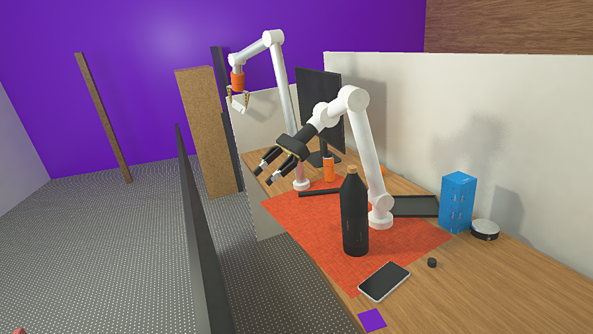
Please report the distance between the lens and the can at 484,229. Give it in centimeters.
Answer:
97.8 cm
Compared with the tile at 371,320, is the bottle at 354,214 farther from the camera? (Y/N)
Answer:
Y
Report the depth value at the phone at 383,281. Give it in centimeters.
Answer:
86.6 cm
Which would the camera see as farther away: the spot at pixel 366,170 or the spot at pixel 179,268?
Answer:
The spot at pixel 179,268
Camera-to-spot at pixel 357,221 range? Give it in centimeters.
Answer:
92.4 cm
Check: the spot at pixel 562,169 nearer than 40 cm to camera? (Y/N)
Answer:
N
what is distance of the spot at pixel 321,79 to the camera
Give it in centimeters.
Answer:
147.0 cm
